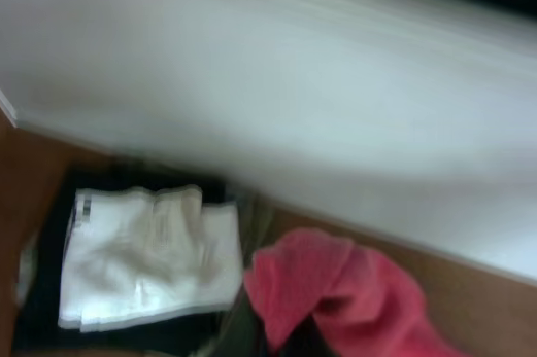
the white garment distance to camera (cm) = 43.2
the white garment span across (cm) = 22.5
